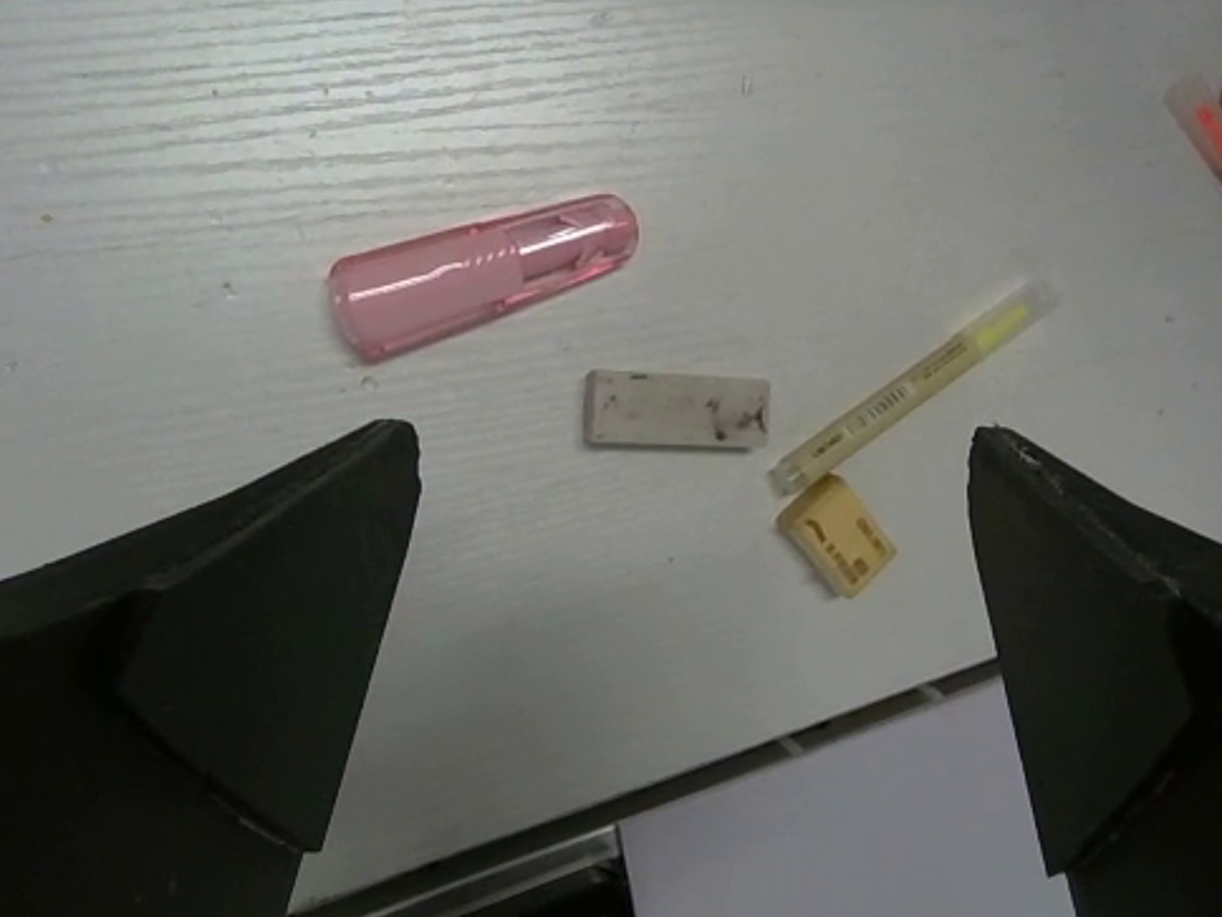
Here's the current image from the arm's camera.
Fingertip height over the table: 0.142 meters
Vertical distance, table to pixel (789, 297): 0.000 meters
